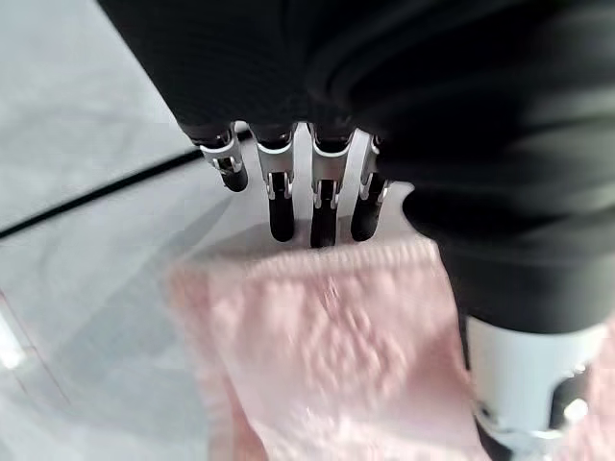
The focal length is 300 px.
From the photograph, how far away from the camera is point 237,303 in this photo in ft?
0.615

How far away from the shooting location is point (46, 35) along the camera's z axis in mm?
186

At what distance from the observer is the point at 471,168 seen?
2.03 inches

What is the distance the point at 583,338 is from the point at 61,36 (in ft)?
0.941

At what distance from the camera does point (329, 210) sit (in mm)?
160

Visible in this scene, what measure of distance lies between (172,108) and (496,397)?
118 millimetres

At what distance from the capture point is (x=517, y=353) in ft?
0.220

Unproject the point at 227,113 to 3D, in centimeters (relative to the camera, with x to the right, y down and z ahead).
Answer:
(-2.3, -3.5, 7.8)

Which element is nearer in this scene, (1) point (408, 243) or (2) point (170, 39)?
(2) point (170, 39)

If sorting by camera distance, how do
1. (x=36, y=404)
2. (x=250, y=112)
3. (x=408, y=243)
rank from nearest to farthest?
(x=250, y=112) → (x=408, y=243) → (x=36, y=404)

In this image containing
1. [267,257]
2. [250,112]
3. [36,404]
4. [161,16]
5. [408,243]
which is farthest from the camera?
[36,404]

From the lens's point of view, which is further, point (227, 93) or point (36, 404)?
point (36, 404)

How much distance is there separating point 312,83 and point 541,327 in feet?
0.223

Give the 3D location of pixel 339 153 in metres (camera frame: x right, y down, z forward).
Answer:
(0.011, -0.042, 0.133)

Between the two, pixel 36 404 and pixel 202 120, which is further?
pixel 36 404

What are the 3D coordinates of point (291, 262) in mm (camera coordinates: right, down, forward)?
(-13, 9, 175)

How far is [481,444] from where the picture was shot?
10.0 cm

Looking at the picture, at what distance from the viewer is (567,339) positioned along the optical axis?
0.201 ft

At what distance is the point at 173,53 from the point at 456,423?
0.176 metres

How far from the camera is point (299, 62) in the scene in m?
0.058

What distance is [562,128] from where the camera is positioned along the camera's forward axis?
0.044 m

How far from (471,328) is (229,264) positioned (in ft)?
0.494

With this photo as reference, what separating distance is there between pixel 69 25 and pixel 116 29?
0.185 meters
